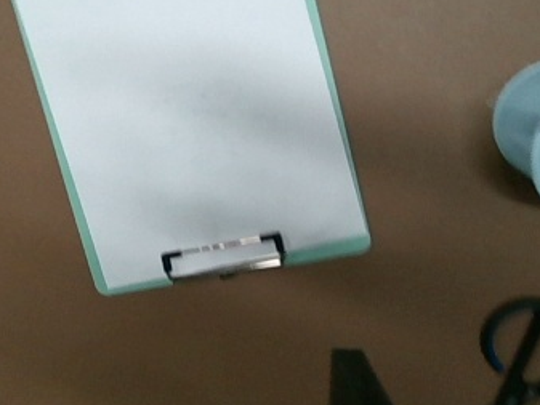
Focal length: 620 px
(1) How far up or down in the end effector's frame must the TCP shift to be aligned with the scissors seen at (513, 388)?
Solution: The gripper should go 15.4 centimeters down.
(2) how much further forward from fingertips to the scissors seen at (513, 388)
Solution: The scissors seen at (513, 388): 26.3 centimeters.
